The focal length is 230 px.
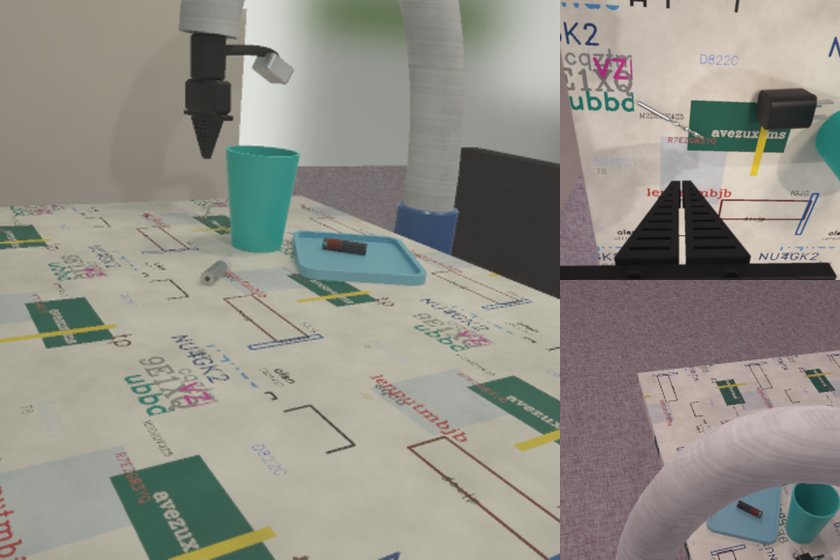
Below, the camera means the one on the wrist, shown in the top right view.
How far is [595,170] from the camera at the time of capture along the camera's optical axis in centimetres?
21.6

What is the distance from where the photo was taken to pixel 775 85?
0.195 meters

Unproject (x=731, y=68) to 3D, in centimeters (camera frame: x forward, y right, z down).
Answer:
(18.4, 2.4, -5.6)

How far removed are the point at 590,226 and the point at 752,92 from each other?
1.302 m

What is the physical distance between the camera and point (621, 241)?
0.267 meters

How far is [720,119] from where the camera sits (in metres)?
0.205

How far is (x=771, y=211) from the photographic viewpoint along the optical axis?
268 millimetres

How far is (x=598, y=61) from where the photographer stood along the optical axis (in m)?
0.169

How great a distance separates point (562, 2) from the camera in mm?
148

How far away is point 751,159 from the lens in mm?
229

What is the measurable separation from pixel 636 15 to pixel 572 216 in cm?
128.1

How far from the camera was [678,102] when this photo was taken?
193 mm

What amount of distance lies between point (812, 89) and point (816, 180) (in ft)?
0.332

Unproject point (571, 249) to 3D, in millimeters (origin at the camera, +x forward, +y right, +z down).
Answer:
(1288, -744, 634)

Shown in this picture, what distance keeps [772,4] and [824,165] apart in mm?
159

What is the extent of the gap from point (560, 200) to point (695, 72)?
0.756 meters

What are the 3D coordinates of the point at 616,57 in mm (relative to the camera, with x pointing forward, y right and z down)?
(169, -63, -62)
